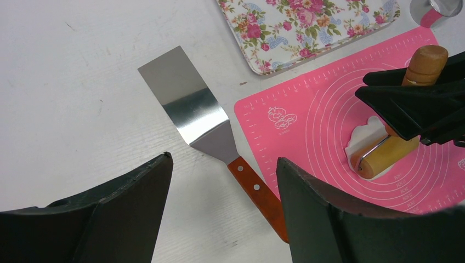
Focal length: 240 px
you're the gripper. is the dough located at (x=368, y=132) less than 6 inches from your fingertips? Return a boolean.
False
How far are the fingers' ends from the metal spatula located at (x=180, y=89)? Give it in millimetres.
Approximately 221 millimetres.
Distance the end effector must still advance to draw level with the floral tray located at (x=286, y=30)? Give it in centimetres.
The floral tray located at (x=286, y=30) is 29 centimetres ahead.
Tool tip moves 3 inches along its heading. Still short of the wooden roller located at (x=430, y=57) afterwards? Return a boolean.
True
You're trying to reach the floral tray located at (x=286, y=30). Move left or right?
Going by the photo, right.
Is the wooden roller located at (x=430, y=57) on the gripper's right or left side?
Looks like right.
